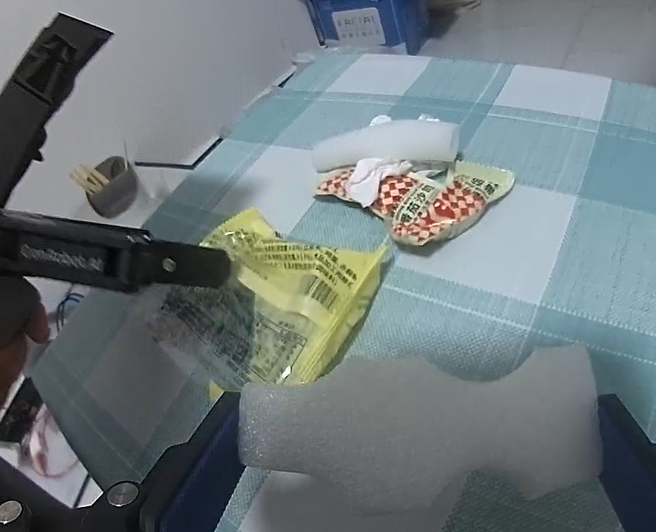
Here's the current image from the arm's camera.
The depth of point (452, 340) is 18.7 cm.
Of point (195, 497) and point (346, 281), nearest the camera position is point (195, 497).
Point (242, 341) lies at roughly 22.3 cm from the camera.
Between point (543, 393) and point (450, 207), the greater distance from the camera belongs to point (450, 207).
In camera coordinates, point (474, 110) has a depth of 28.3 cm.
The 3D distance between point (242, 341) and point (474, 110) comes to 20.8 cm.
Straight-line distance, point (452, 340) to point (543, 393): 8.7 cm.
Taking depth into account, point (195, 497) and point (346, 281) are 13.0 cm apart.
